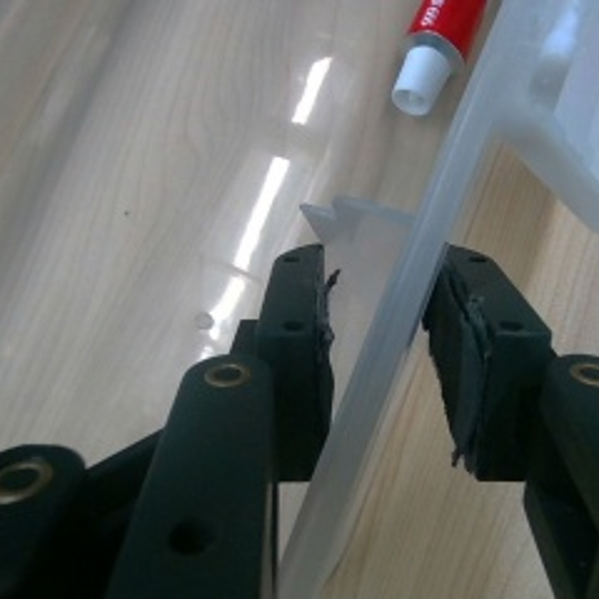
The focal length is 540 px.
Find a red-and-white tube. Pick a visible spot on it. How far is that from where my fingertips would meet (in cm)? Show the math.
Where the fingertips would meet: pixel (390, 309), depth: about 11.2 cm
Red-and-white tube: pixel (435, 56), depth: about 16.8 cm
Ahead = object depth - fingertip depth = 16.8 - 11.2 = 5.6 cm
Right of the fingertips: about 1.9 cm
Down from the fingertips: about -7.8 cm
Distance = sqrt(ahead^2 + right^2 + down^2) = sqrt(5.6^2 + 1.9^2 + (-7.8)^2) = 9.8 cm
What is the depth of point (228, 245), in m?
0.19
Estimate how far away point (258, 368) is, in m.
0.08
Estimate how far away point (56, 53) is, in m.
0.22
